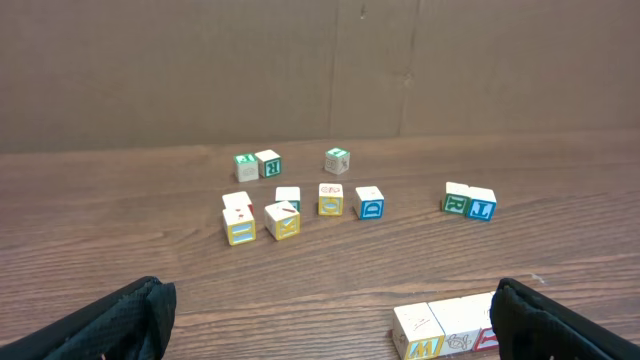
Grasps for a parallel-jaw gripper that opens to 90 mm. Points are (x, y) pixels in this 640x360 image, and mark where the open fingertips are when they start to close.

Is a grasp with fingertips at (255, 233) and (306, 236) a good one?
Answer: No

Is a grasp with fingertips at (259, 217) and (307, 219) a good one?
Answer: Yes

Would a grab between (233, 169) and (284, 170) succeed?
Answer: Yes

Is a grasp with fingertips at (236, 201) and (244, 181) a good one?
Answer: No

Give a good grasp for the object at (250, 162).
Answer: [[230, 173], [285, 168]]

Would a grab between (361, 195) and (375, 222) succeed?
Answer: Yes

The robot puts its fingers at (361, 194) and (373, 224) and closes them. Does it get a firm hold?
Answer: Yes

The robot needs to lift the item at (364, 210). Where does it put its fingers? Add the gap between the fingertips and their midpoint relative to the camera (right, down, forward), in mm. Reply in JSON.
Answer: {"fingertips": [[346, 207], [387, 209]], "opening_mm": 54, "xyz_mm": [61, 36, 426]}

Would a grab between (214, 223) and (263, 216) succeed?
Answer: Yes

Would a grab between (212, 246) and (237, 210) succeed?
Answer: No

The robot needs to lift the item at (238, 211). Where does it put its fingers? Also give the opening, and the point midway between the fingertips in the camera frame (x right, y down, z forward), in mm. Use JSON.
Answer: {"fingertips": [[215, 227], [262, 219]], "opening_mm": 55, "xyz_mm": [-98, 51, 388]}

